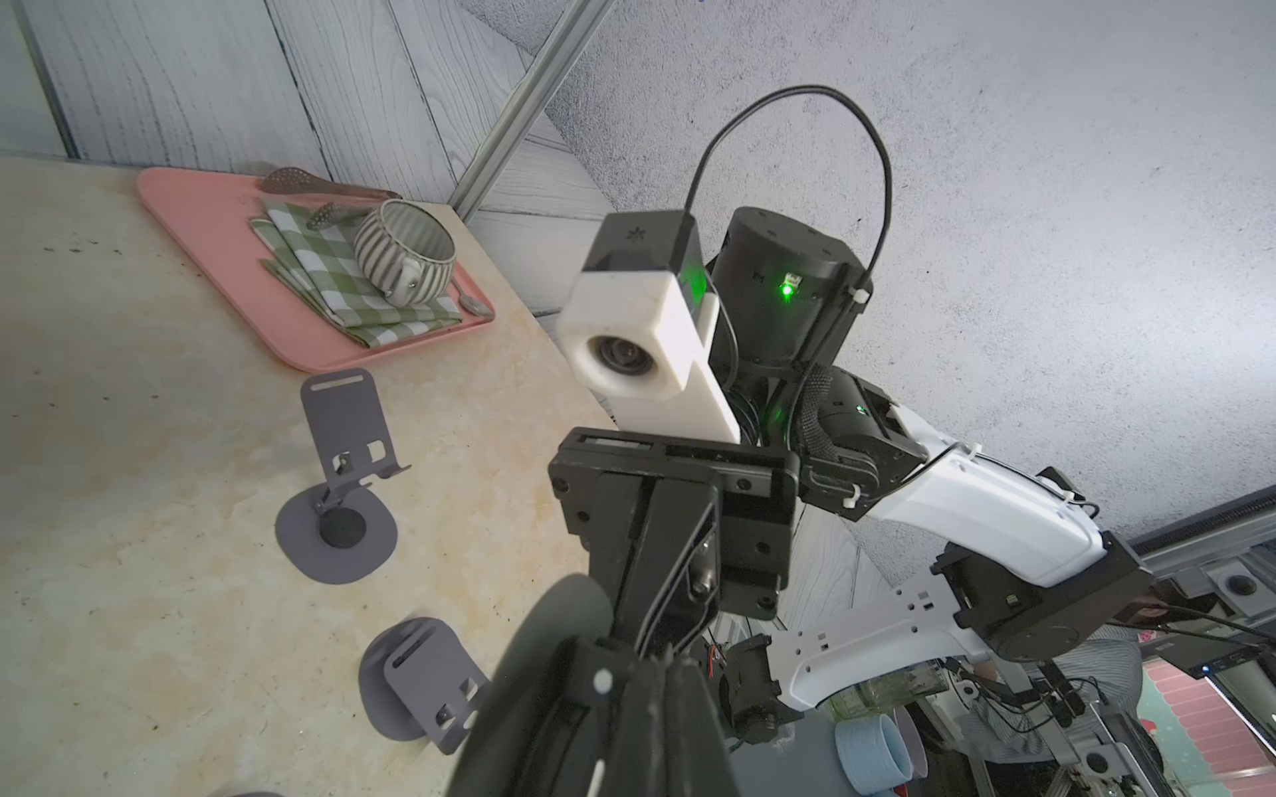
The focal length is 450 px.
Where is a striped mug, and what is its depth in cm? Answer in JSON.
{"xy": [405, 247], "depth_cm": 47.6}
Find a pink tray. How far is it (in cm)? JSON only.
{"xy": [206, 206], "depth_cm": 42.1}
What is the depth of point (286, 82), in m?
0.45
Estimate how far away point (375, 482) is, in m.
0.42
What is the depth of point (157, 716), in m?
0.26
